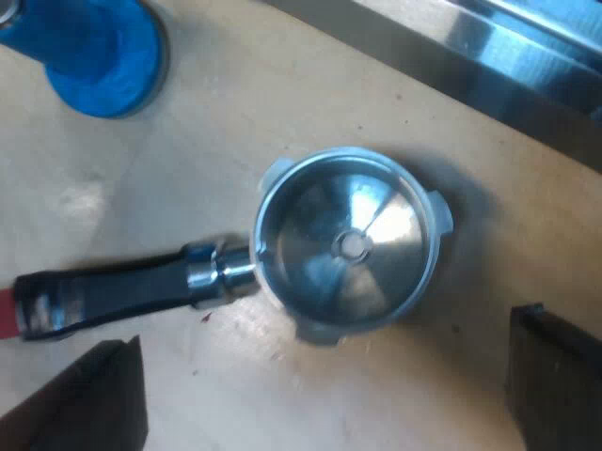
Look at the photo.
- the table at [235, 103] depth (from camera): 9.1 inches
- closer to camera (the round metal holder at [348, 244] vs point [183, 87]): the round metal holder at [348, 244]
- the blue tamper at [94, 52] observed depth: 8.4 inches
